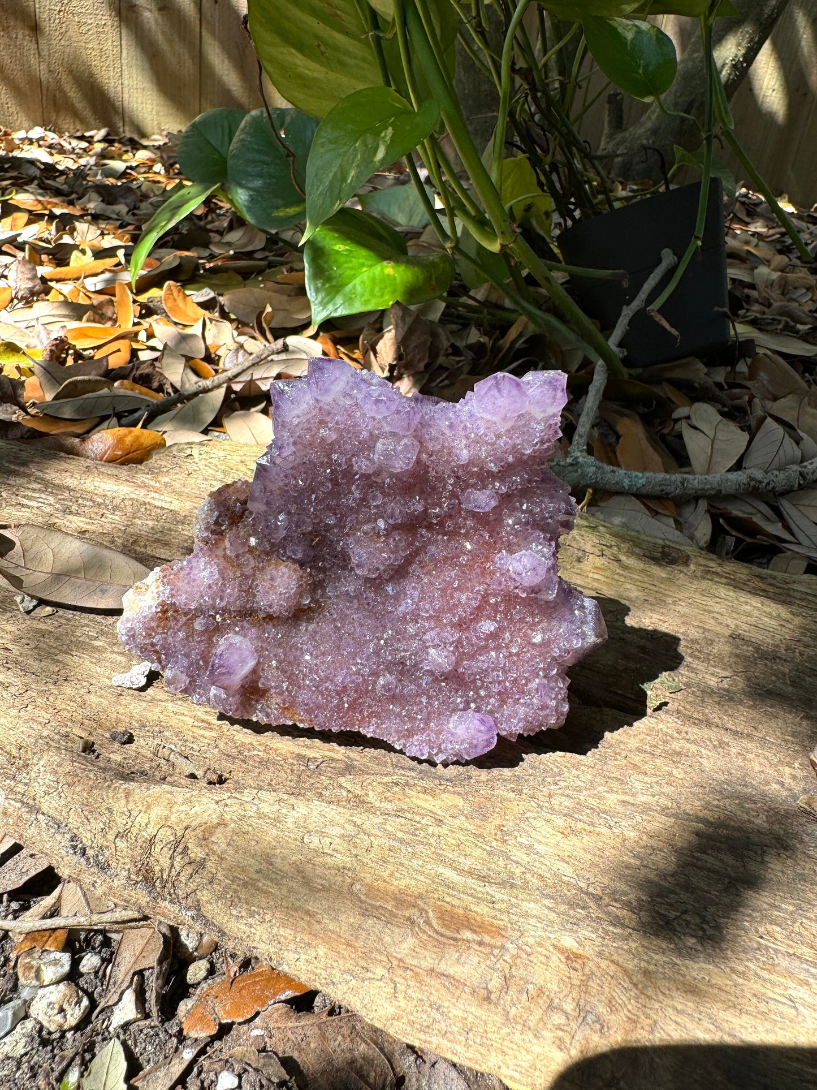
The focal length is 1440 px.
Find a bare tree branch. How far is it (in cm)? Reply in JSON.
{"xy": [202, 386], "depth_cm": 61.4}
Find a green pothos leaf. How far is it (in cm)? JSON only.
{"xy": [359, 146], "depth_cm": 46.9}
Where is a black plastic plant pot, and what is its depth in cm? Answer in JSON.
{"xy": [640, 258], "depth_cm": 61.4}
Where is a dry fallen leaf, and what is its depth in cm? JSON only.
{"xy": [107, 445], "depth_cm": 56.5}
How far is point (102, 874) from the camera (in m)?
0.410
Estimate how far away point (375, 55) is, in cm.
52.7
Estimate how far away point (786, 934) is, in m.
0.393
